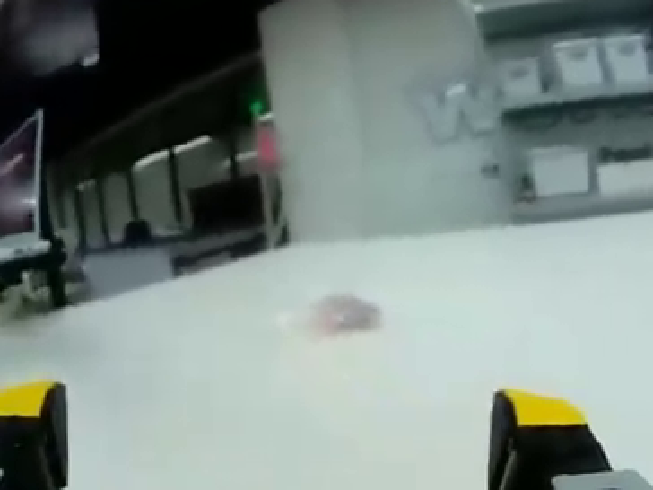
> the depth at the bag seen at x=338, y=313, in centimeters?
41.9 centimeters or so.
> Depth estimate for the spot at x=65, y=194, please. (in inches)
Depth: 166.7 inches.
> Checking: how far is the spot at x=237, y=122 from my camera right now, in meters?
Somewhere near 3.461 meters.
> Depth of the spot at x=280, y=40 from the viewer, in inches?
I'd say 107.9 inches.
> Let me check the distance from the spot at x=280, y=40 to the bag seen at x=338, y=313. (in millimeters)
That's roughly 2916 millimeters.
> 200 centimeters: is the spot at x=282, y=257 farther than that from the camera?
no
